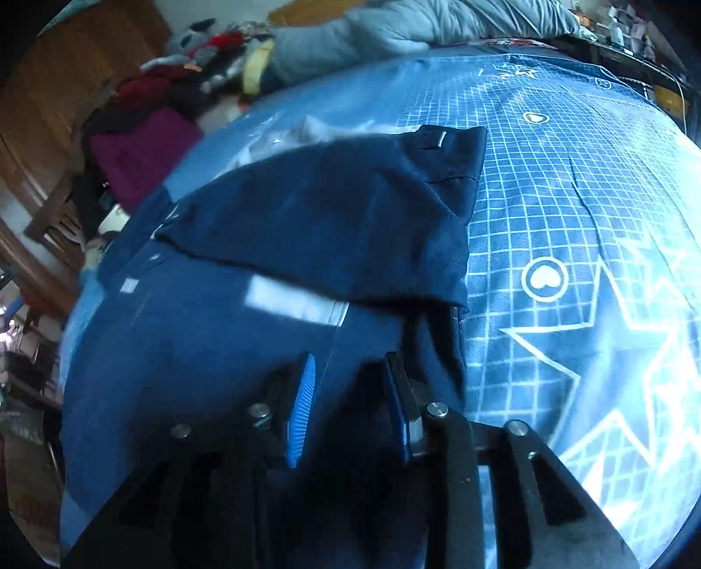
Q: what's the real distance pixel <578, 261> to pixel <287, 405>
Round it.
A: Approximately 15 centimeters.
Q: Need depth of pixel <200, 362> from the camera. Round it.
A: Approximately 16 centimeters.
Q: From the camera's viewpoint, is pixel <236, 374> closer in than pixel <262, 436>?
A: No.
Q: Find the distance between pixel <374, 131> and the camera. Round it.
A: Approximately 27 centimeters.
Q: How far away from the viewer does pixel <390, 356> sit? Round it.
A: Approximately 11 centimeters.
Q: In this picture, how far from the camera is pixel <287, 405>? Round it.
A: Approximately 8 centimeters.
